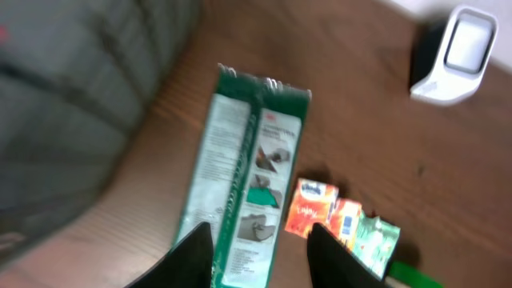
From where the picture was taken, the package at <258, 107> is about 378 millimeters away.
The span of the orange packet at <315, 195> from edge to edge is 56 millimeters.
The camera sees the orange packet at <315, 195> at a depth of 355 millimeters.
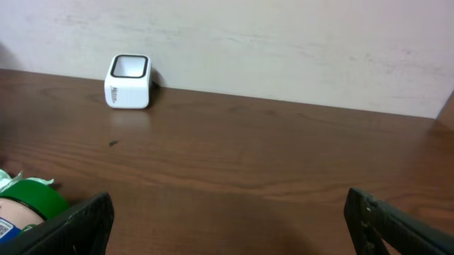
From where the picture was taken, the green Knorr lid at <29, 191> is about 214 millimeters away.
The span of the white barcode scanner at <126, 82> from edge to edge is 88 millimeters.
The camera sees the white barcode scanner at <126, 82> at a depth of 467 millimeters.
